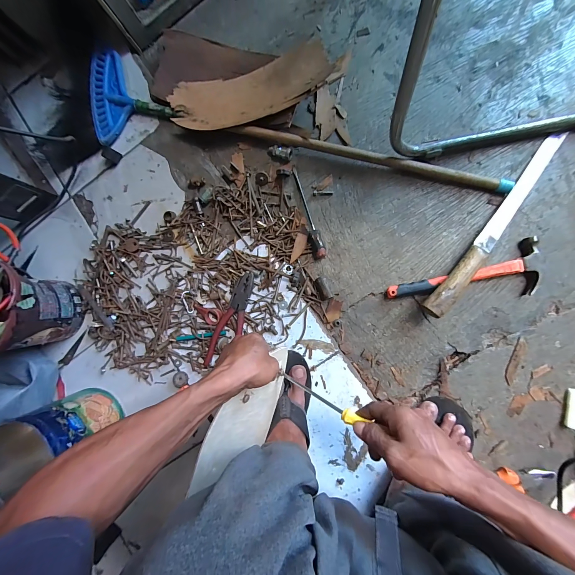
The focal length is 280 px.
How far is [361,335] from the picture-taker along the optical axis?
0.538m

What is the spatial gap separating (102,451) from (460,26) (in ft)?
2.804

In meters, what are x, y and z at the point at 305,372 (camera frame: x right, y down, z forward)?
(0.034, 0.159, 0.517)

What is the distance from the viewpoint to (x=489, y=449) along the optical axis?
1.635 feet

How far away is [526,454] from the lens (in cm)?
49.1

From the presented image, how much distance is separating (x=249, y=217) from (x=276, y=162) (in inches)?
5.20

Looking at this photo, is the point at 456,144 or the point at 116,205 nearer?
the point at 456,144

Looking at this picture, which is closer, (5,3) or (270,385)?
(270,385)

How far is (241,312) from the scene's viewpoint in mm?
534

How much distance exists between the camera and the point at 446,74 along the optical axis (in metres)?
0.521

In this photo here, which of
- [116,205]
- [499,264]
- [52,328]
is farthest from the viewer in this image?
[116,205]

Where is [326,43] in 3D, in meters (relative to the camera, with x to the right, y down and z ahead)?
(0.077, -0.483, 0.547)

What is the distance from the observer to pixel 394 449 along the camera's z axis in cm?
30.2

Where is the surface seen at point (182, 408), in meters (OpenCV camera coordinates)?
(-0.113, 0.130, 0.297)

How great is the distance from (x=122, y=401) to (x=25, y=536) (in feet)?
1.417

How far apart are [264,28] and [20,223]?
0.678 metres

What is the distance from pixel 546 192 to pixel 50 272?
0.999 metres

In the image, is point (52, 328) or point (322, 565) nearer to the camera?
point (322, 565)

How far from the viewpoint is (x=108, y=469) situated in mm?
249

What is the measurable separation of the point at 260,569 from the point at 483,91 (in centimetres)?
73.5

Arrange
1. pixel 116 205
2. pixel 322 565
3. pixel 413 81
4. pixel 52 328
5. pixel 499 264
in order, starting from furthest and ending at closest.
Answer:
pixel 116 205 → pixel 52 328 → pixel 499 264 → pixel 413 81 → pixel 322 565

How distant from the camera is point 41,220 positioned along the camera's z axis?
2.008 feet

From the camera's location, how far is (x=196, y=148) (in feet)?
1.911
